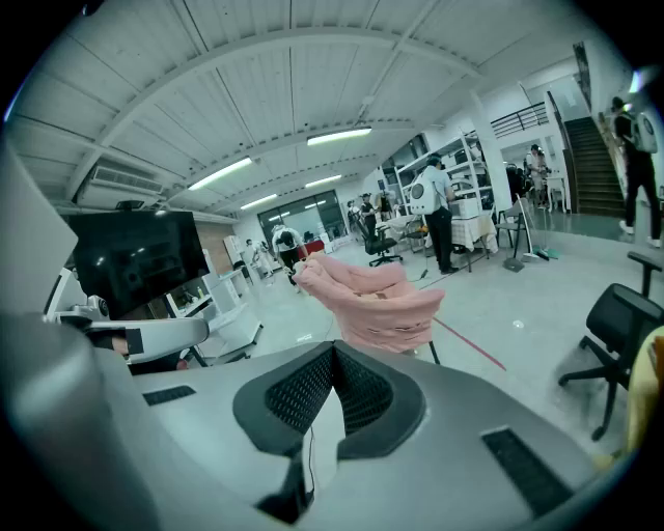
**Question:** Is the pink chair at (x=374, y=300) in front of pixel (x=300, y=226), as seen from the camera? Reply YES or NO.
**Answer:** YES

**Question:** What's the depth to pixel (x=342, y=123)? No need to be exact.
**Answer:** ~243 cm

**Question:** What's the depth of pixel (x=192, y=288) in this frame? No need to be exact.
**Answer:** ~231 cm

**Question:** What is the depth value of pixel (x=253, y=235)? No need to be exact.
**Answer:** ~521 cm

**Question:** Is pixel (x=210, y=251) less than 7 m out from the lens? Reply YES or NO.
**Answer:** YES

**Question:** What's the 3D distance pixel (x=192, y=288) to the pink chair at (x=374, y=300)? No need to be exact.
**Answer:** ~328 cm

